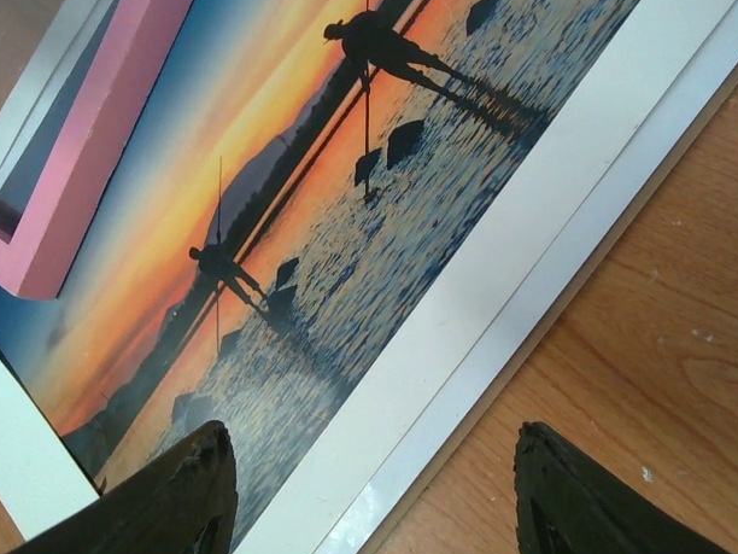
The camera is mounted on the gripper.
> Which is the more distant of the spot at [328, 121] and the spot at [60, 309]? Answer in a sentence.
The spot at [60, 309] lies farther out.
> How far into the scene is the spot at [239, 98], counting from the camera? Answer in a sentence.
The depth is 222 millimeters.
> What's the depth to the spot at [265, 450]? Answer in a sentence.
It's roughly 195 millimeters from the lens.
